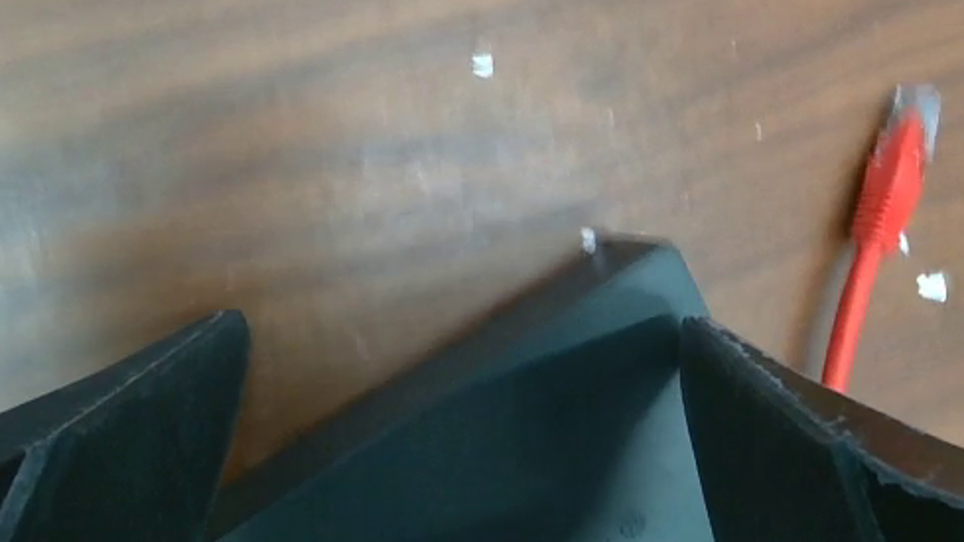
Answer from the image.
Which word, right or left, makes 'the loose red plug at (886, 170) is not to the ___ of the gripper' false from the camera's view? right
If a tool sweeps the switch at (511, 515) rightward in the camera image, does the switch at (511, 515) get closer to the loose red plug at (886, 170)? yes
